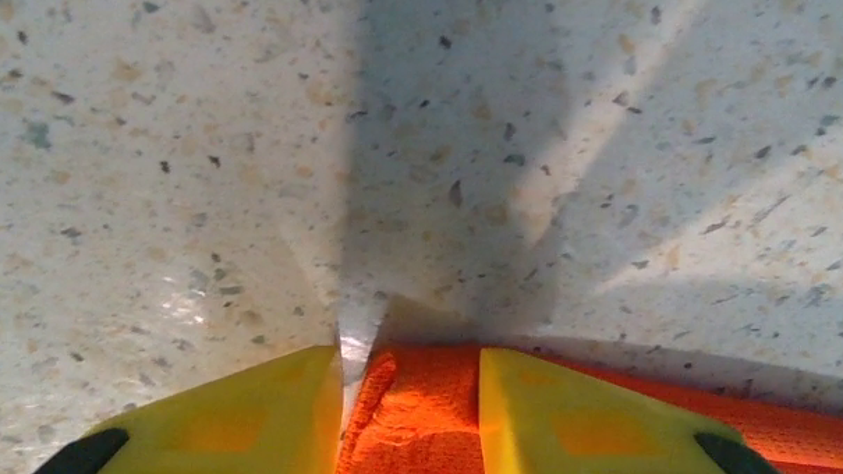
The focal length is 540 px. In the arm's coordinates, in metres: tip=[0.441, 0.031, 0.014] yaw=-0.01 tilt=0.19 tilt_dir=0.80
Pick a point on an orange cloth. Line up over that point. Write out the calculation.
Orange cloth: at (411, 449)
Going straight down, the gripper lands at: (408, 377)
Error right in the image: about 0.001 m
Error up in the image: about -0.016 m
Image right, in the arm's axes = (cos(yaw), sin(yaw)) = (cos(-0.01), sin(-0.01)) = (1.000, -0.010)
Image up, in the arm's axes = (-sin(yaw), cos(yaw)) = (0.010, 1.000)
Move = error right * image right + error up * image up = 0.001 * (1.000, -0.010) + (-0.016) * (0.010, 1.000) = (0.001, -0.016) m
Goal = tip + move = (0.441, 0.031) + (0.001, -0.016) = (0.442, 0.015) m
Distance to move = sqrt(0.001^2 + (-0.016)^2) = 0.016 m
Lined up already (within 0.02 m)? 0.016 < 0.02, so yes
